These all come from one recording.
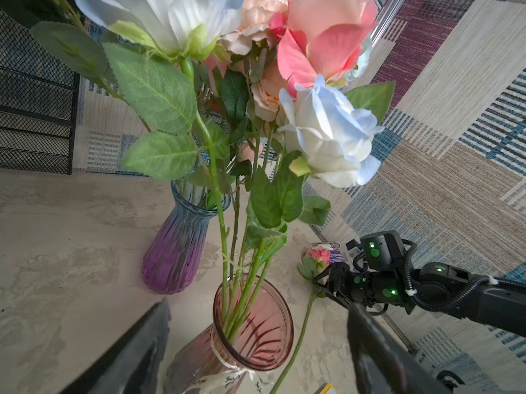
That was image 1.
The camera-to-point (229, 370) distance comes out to 243 mm.
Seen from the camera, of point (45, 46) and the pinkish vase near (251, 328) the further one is the pinkish vase near (251, 328).
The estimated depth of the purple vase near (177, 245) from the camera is 381 mm.
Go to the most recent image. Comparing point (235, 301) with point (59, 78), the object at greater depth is point (59, 78).
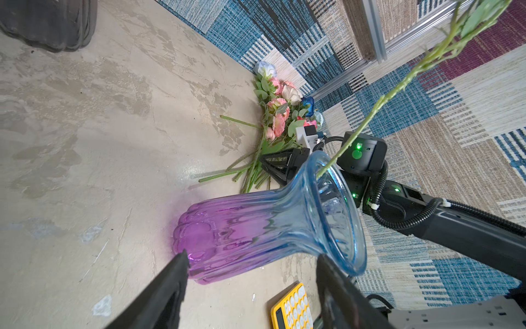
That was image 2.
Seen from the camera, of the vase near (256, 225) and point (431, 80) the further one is point (431, 80).
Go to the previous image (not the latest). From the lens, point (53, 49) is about 162 mm away.
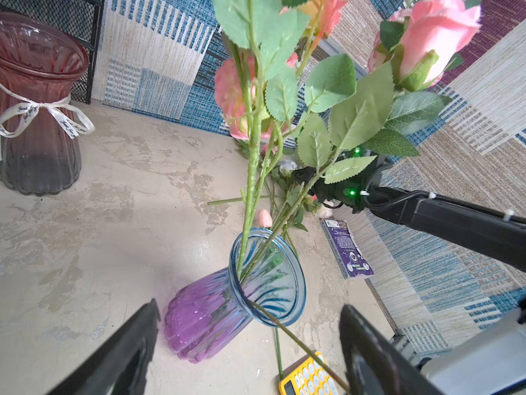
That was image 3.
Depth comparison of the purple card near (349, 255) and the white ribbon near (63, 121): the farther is the purple card.
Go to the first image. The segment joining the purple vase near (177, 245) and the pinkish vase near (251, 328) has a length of 180 mm.
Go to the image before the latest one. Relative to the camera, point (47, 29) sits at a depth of 210 mm.
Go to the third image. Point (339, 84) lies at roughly 165 mm from the camera.
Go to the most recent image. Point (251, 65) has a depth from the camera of 129 mm.
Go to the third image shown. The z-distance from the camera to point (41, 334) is 260 mm.
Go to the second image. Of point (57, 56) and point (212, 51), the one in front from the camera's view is point (57, 56).
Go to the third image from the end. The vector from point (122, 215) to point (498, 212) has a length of 922 mm.
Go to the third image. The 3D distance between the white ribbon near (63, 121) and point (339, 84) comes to 321 mm.
